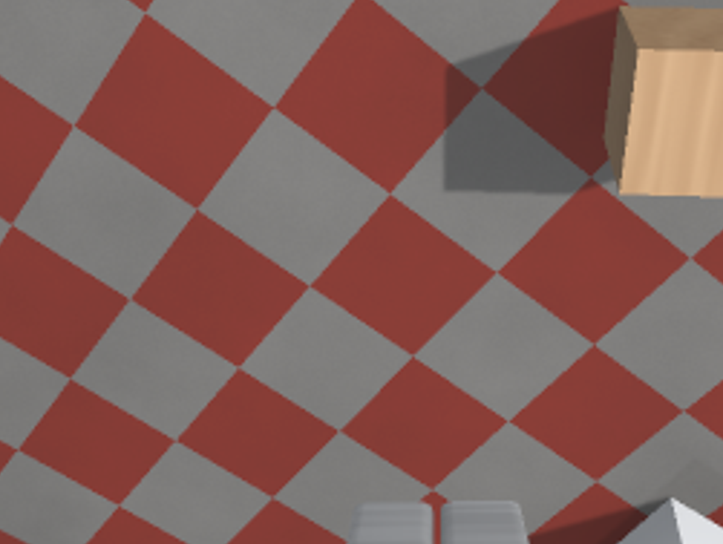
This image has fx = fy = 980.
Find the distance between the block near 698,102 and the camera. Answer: ~17.9 cm
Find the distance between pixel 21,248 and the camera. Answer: ~24.4 cm
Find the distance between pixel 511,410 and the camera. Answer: ~25.4 cm
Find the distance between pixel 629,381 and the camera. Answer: ~24.5 cm
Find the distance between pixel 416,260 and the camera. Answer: ~23.4 cm
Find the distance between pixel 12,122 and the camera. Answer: ~22.7 cm
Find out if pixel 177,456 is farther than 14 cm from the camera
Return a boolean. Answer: True
